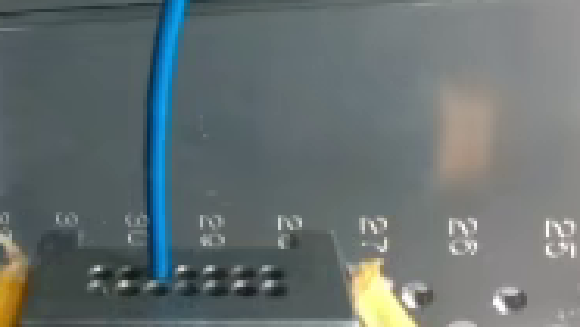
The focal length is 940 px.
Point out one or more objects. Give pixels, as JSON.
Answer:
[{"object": "blue cable", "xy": [169, 48]}]

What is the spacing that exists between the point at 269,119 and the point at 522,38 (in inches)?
2.28

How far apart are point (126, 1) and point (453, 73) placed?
78 mm

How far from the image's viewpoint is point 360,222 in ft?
0.739

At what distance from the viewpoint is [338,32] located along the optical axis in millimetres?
215

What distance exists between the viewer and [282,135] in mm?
224

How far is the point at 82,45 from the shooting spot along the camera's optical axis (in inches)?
8.98

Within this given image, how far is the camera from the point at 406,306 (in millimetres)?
228

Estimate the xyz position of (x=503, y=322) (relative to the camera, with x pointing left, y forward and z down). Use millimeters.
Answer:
(-48, 224, 37)

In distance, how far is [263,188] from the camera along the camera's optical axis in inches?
8.98

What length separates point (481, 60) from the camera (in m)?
0.210

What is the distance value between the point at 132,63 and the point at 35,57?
0.086 feet

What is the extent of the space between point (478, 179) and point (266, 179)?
48mm

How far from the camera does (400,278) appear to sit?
0.227m

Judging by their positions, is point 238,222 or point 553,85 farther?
point 238,222

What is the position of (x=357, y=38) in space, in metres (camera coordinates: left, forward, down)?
(-0.015, 0.214, -0.028)
